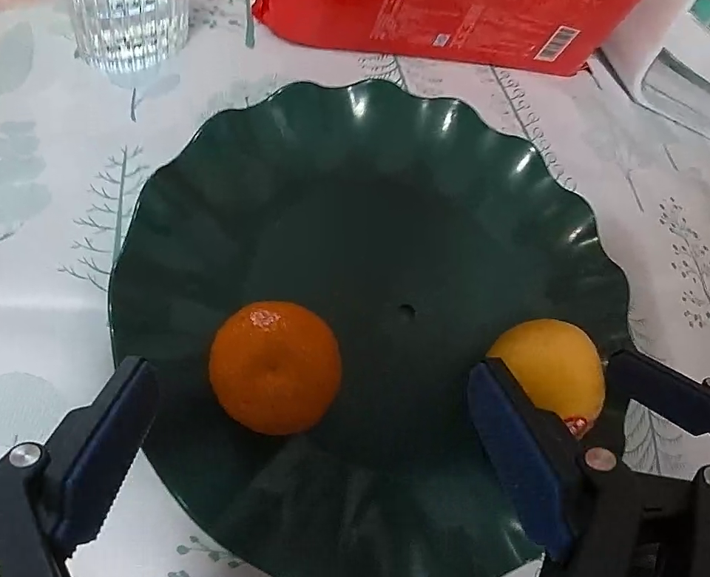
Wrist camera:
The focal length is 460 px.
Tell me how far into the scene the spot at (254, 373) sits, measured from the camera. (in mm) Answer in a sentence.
Measured from the camera, the spot at (254, 373) is 143 mm away.
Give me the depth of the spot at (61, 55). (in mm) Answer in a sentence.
From where the picture was taken, the spot at (61, 55) is about 221 mm away.
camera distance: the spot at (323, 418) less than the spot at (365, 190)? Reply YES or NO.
YES.
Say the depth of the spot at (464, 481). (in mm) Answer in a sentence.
In camera coordinates, the spot at (464, 481) has a depth of 176 mm.
